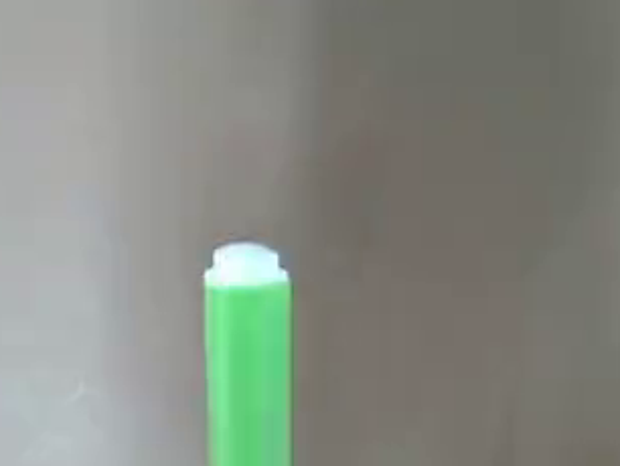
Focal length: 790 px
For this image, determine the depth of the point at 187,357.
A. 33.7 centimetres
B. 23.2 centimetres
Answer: A. 33.7 centimetres
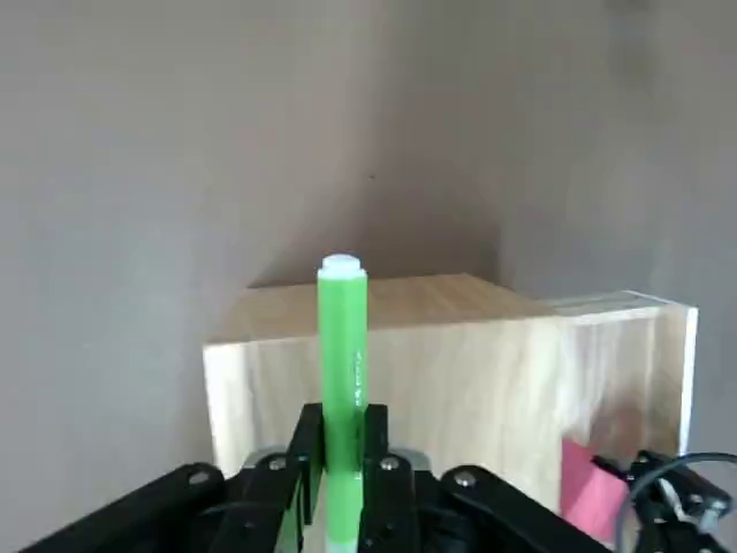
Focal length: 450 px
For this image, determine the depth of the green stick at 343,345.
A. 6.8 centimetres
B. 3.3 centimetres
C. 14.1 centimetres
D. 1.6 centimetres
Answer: C. 14.1 centimetres
